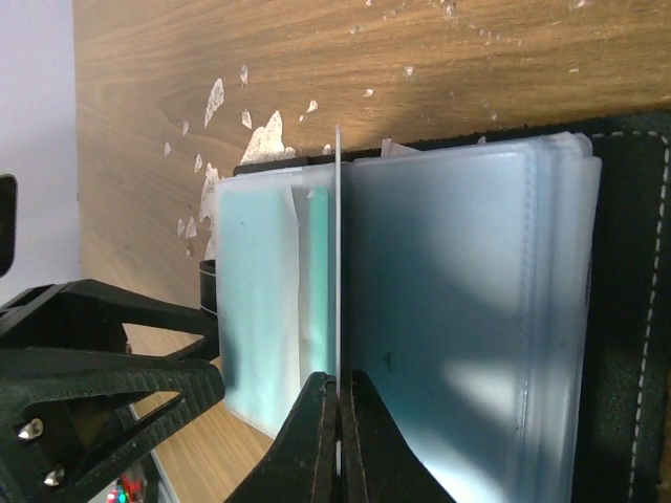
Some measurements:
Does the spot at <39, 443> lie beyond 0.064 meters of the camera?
Yes.

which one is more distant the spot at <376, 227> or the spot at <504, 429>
The spot at <376, 227>, it's more distant.

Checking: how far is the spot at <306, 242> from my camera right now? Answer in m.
0.122 meters or so.

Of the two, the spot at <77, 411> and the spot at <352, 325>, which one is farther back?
I'd go with the spot at <77, 411>.

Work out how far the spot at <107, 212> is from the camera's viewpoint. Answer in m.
Close to 0.404 meters.

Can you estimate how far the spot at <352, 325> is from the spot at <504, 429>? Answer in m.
~0.047 meters

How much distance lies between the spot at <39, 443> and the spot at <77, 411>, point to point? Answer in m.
It's about 0.015 meters.

